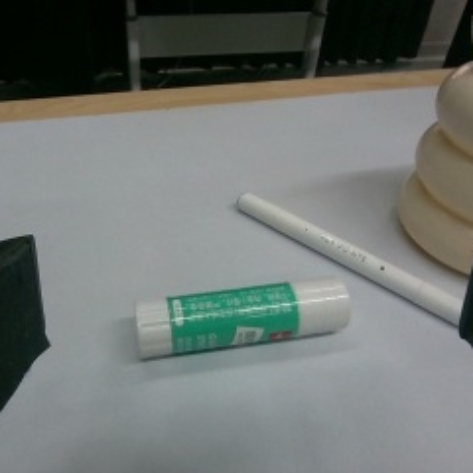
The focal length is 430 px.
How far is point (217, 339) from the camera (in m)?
0.187
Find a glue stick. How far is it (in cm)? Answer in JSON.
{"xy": [243, 314], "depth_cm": 18.6}
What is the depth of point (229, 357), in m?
0.194
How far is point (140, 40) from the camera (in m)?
1.640
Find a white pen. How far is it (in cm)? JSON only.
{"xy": [345, 257], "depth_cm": 23.9}
